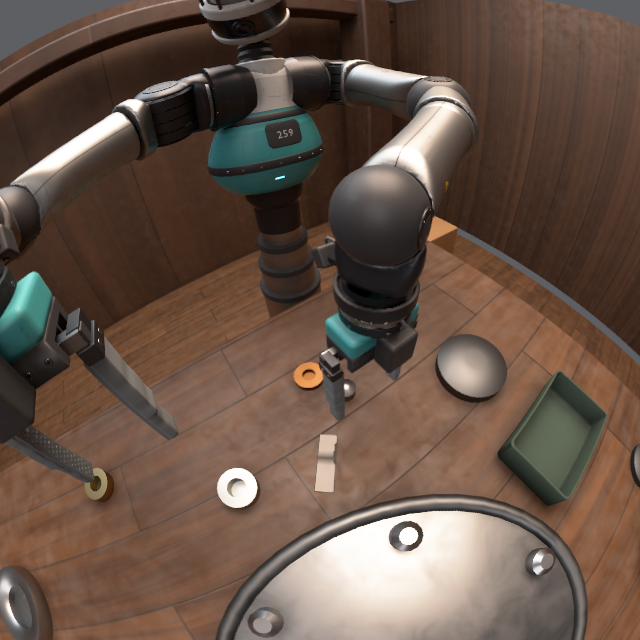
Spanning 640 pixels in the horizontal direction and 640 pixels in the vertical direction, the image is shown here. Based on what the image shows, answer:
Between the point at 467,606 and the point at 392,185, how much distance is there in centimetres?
39.7

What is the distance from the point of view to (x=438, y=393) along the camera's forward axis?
416mm

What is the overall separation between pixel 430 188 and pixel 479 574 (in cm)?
38.2

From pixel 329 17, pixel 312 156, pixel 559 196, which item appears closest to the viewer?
pixel 312 156

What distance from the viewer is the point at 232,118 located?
0.37 metres

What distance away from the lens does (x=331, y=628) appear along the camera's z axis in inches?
6.83

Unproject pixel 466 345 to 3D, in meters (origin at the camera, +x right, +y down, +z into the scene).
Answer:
(0.245, 0.043, 0.438)

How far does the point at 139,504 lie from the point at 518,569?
1.697 ft

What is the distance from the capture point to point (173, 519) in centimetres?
30.1

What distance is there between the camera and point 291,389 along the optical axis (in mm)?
446

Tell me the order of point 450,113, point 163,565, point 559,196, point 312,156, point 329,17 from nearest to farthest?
1. point 450,113
2. point 163,565
3. point 312,156
4. point 329,17
5. point 559,196

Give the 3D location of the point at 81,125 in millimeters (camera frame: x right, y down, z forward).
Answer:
(-1238, -1010, 881)

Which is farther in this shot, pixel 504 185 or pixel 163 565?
pixel 504 185

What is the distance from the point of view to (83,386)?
51.59 inches

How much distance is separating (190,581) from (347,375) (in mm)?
396

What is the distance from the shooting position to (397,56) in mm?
1582

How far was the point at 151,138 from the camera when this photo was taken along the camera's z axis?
313 mm

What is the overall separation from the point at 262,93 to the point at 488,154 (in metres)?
1.92

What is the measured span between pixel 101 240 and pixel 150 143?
1.48 m

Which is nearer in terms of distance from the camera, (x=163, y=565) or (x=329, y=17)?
(x=163, y=565)

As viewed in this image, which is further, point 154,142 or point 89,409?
point 89,409

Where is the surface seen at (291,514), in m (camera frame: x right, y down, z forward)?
(-0.037, 0.250, 0.312)

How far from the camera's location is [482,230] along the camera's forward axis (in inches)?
76.70
